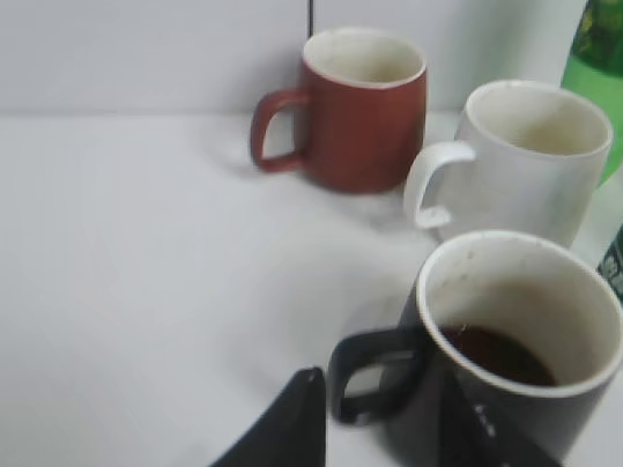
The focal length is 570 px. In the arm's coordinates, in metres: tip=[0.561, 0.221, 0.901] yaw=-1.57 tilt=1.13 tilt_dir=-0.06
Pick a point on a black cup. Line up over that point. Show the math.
Black cup: pixel (512, 283)
Spot straight below the gripper: below the picture
Error right in the picture ≈ 0.072 m
Error up in the picture ≈ 0.116 m
Picture right, in the arm's axes = (cos(yaw), sin(yaw)) = (cos(-1.57), sin(-1.57)) = (0.001, -1.000)
Picture up, in the arm's axes = (-sin(yaw), cos(yaw)) = (1.000, 0.001)
Move = error right * picture right + error up * picture up = 0.072 * (0.001, -1.000) + 0.116 * (1.000, 0.001) = (0.116, -0.072) m
Goal = tip + move = (0.561, 0.221) + (0.116, -0.072) = (0.677, 0.149) m
Distance to move = sqrt(0.116^2 + (-0.072)^2) = 0.137 m
Lined up before moving (within 0.02 m)? 0.137 >= 0.02, so no
